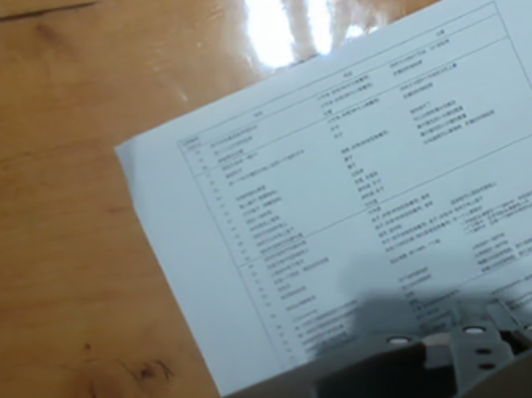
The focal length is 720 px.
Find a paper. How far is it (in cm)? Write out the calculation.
Location: (411, 177)
Edges: (329, 55), (445, 316)
Apparent size = √((445 - 329)² + (316 - 55)²) = 286 px
Real size ≈ 18.0 cm
Distance from the camera = focal length × real size / apparent size = 720 × 18.0 / 286 = 45.3 cm
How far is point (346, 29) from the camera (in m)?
0.450
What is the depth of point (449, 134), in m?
0.454
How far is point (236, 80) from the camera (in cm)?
44.9
